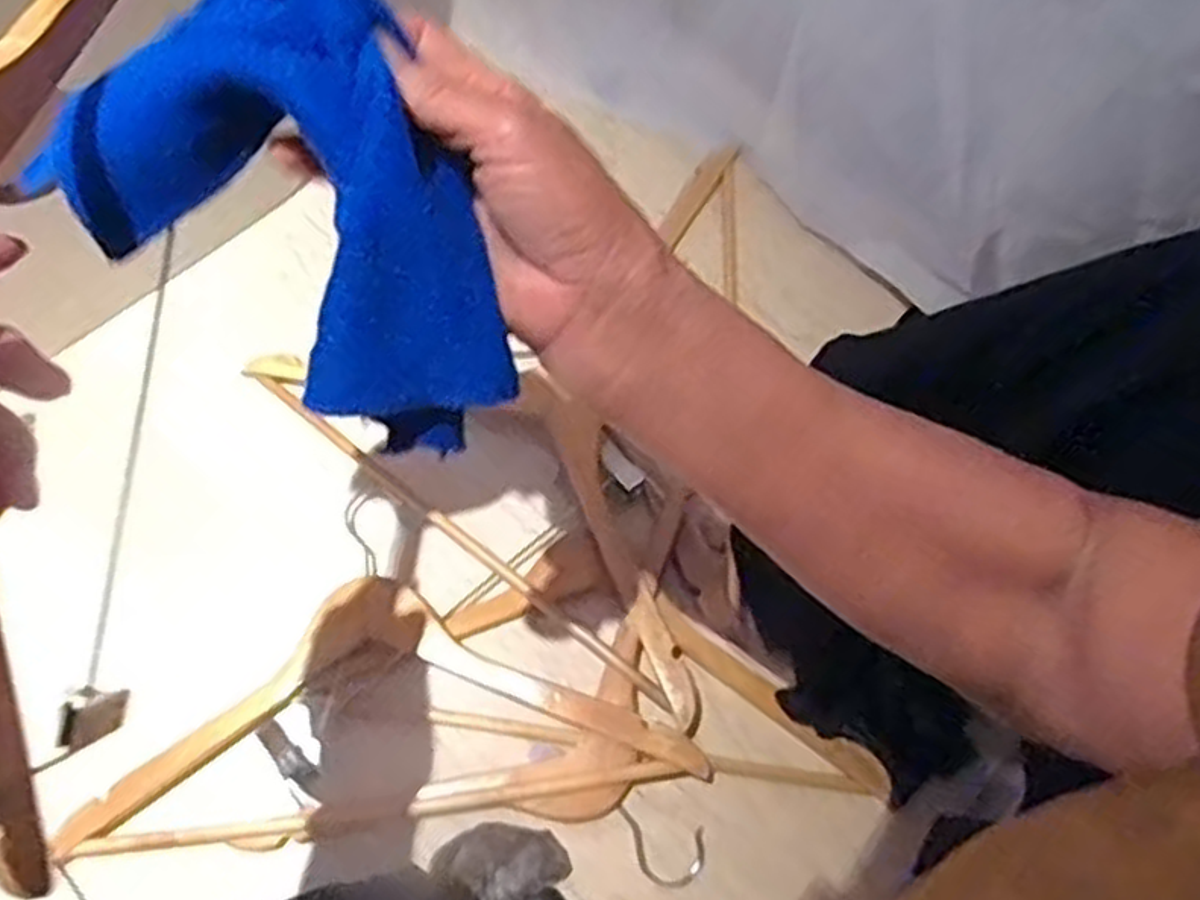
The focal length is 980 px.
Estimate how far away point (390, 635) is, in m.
0.65
